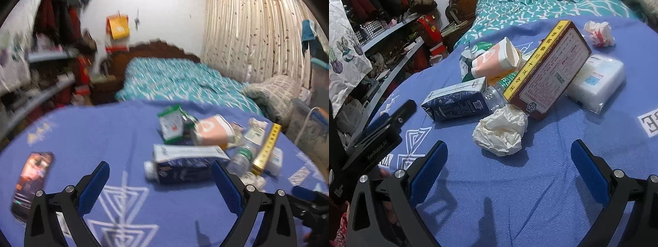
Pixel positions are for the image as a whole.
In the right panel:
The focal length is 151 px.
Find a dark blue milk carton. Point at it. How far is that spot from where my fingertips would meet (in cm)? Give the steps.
Where the fingertips would meet: at (510, 143), depth ~ 12.9 cm
Dark blue milk carton: at (458, 99), depth ~ 22.2 cm
Ahead = object depth - fingertip depth = 22.2 - 12.9 = 9.3 cm
Right of the fingertips ~ -7.9 cm
Down from the fingertips ~ -4.0 cm
Total distance = sqrt(ahead**2 + right**2 + down**2) = sqrt(9.3**2 + (-7.9)**2 + (-4.0)**2) = 12.8 cm
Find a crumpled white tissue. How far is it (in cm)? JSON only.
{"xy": [500, 132], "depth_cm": 16.2}
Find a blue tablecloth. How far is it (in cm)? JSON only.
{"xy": [558, 188], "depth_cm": 13.0}
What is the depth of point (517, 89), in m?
0.165
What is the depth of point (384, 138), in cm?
10.0
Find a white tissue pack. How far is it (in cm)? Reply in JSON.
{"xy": [597, 80], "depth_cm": 17.1}
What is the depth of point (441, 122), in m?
0.269
